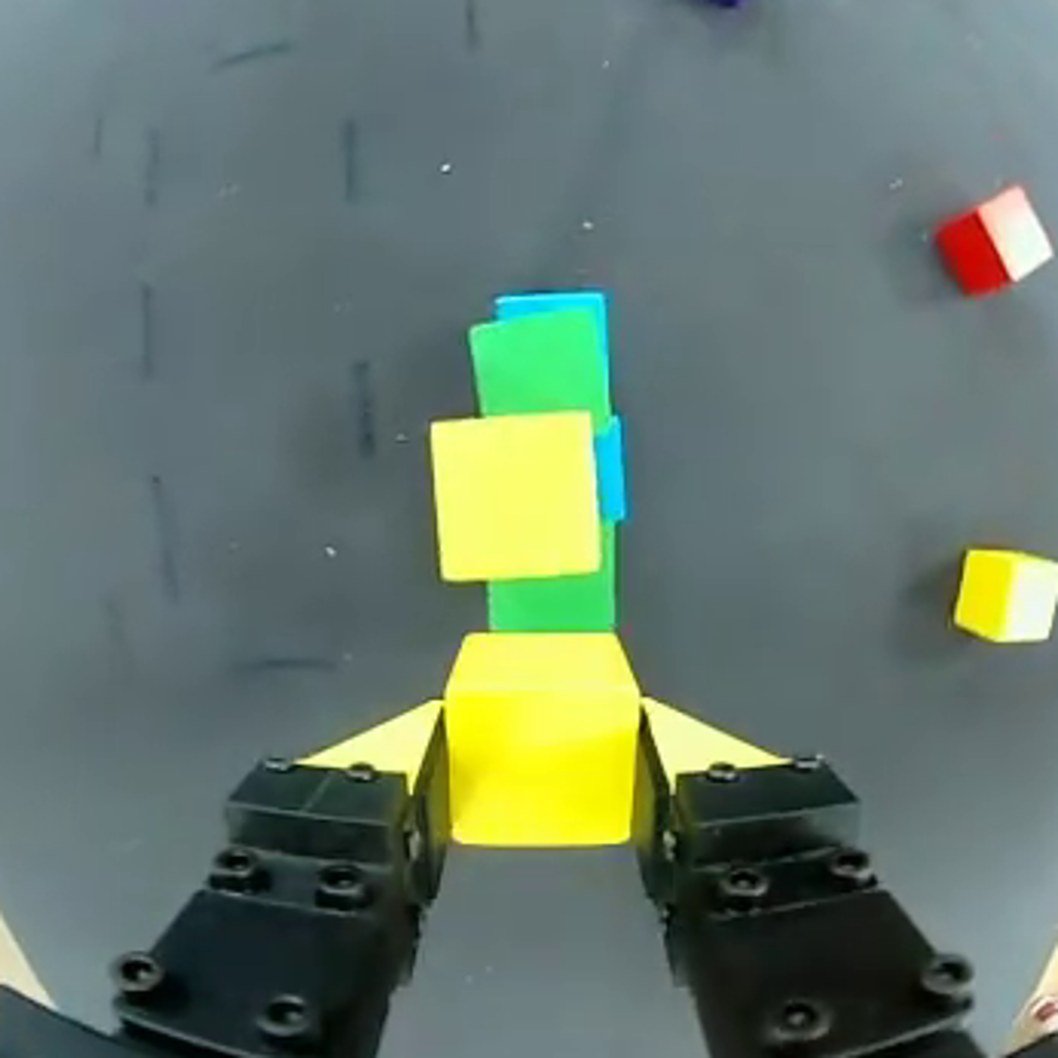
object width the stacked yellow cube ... 3.0 centimeters
